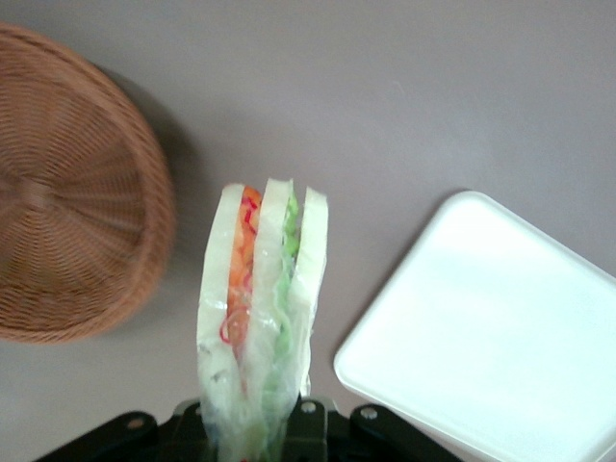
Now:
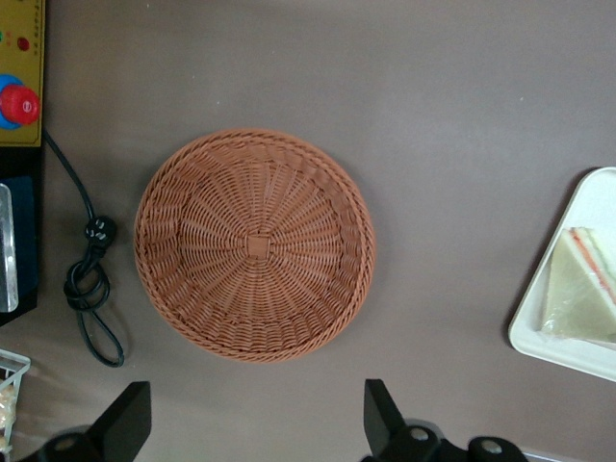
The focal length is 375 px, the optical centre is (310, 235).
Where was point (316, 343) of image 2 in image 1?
[85, 329]
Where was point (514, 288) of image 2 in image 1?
[351, 308]
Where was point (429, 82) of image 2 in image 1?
[288, 30]
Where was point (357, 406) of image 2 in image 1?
[153, 406]
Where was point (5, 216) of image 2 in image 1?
out of view
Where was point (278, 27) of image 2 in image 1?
out of view
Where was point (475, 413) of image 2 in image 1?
hidden
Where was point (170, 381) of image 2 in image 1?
out of view
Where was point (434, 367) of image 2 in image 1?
hidden
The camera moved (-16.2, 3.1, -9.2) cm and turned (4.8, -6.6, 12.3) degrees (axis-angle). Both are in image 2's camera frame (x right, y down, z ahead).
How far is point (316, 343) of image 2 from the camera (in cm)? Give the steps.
Match in image 1: (85, 329)
Lens distortion: small
Corrected for the turn = (85, 329) rotated by (-4.8, 6.6, -12.3) degrees = (162, 397)
Shift in x = 162 − 316 = -154 px
Pixels from centre = 162 − 310 = -148 px
Depth = (focal length × move right − pixels from centre × move ahead) / shift = (375 × (-16.2) − (-148) × (-9.2)) / (-154) = (-6075 − 1361.6) / (-154) = -7436.6 / (-154) = 48.3 cm
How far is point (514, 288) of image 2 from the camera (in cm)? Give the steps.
Match in image 1: (351, 308)
Lens distortion: small
Corrected for the turn = (351, 308) rotated by (-4.8, 6.6, -12.3) degrees = (415, 327)
Shift in x = 415 − 514 = -99 px
Pixels from centre = 415 − 310 = 105 px
Depth = (focal length × move right − pixels from centre × move ahead) / shift = (375 × (-16.2) − 105 × (-9.2)) / (-99) = (-6075 − (-966)) / (-99) = -5109 / (-99) = 51.6 cm
